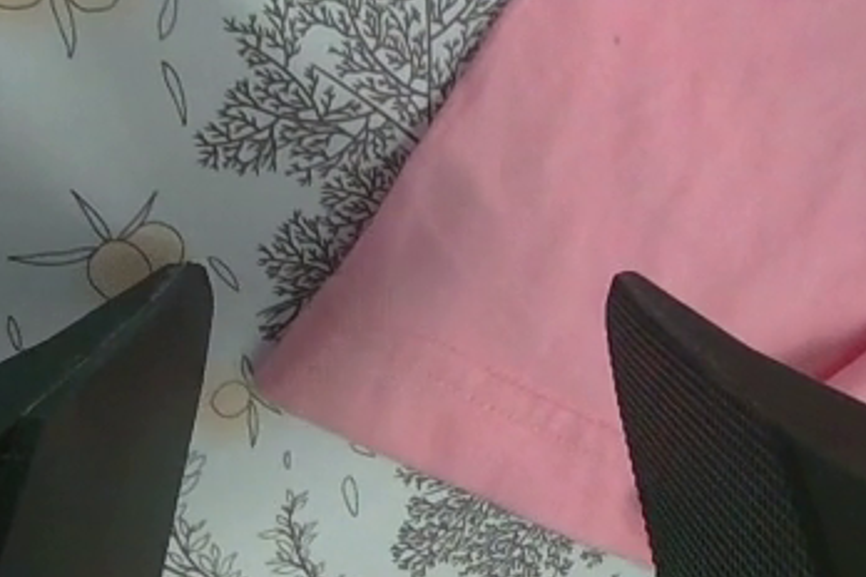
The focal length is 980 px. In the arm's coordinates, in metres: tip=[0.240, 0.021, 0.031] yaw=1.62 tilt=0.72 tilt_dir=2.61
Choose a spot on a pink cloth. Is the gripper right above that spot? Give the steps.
Pink cloth: at (862, 65)
Going straight down, the gripper lands at: (358, 258)
Error right in the image ≈ 0.110 m
Error up in the image ≈ 0.025 m
Image right, in the arm's axes = (cos(yaw), sin(yaw)) = (cos(1.62), sin(1.62)) = (-0.049, 0.999)
Image up, in the arm's axes = (-sin(yaw), cos(yaw)) = (-0.999, -0.049)
Move = error right * image right + error up * image up = 0.110 * (-0.049, 0.999) + 0.025 * (-0.999, -0.049) = (-0.030, 0.109) m
Target = tip + move = (0.240, 0.021) + (-0.030, 0.109) = (0.210, 0.130) m
Length of the move = sqrt((-0.030)^2 + 0.109^2) = 0.113 m
Lined up (within 0.02 m)? 0.113 >= 0.02, so no
